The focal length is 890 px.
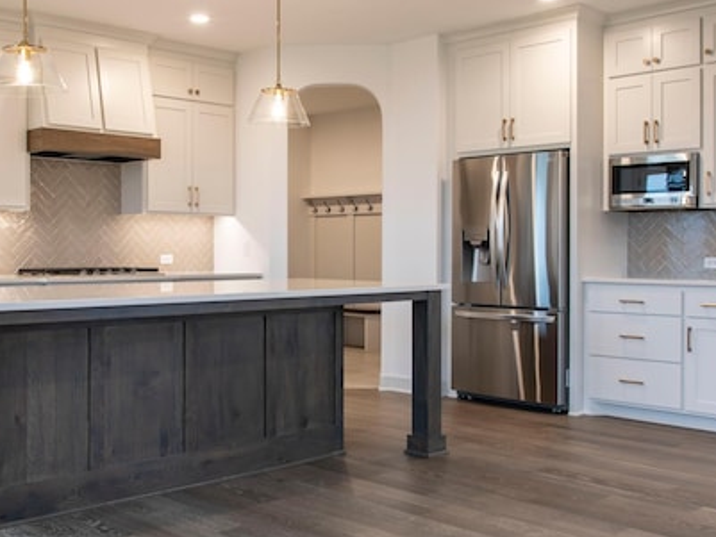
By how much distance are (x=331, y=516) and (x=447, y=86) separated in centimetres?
380

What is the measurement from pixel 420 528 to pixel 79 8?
13.1 ft

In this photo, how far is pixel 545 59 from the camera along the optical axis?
19.4ft

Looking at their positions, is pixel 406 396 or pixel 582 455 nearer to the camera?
pixel 582 455

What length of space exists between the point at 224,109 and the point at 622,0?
293 centimetres

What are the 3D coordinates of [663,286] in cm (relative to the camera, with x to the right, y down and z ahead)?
(181, 11, 546)

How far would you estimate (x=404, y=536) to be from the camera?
3.20 metres

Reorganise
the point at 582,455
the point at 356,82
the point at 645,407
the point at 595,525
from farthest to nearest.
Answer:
the point at 356,82 → the point at 645,407 → the point at 582,455 → the point at 595,525

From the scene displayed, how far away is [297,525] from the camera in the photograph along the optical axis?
330 cm

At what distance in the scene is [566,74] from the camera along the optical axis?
5825 millimetres

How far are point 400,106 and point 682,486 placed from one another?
3.47m

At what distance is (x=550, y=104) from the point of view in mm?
5876

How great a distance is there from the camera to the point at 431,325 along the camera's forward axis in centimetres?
450

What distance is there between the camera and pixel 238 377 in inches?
158

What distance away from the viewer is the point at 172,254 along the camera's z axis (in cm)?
684

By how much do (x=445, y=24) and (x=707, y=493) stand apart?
353 cm

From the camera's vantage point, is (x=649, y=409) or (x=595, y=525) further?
(x=649, y=409)

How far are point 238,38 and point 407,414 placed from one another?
2.95m

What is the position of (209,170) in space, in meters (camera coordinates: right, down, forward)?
(-1.13, -0.75, 6.74)

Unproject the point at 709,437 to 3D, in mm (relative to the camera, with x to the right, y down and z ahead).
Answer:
(1965, 955, 5148)

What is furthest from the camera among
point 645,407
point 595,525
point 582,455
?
point 645,407

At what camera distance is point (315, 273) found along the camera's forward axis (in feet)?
33.3
